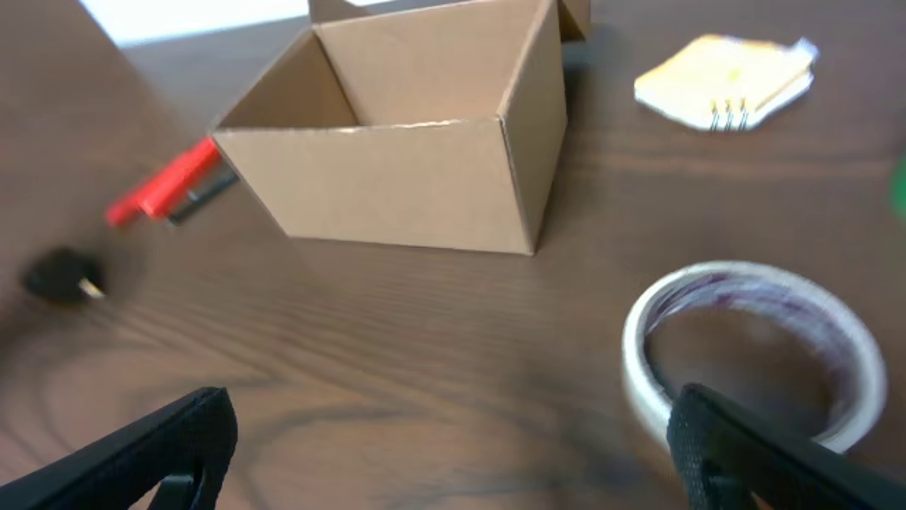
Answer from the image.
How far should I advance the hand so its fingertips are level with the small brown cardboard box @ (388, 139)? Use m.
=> 0.163 m
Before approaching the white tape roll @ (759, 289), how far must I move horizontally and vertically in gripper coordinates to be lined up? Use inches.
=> right: 5.6 in and down: 1.3 in
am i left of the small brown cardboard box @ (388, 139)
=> nope
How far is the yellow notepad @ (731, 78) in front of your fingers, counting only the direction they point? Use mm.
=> 259 mm
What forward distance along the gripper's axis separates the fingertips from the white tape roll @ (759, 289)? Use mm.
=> 114 mm
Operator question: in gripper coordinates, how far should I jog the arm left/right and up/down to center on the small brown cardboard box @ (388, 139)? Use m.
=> left: 0.031 m and up: 0.027 m
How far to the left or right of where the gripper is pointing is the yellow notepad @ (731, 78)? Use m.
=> right: 0.189 m
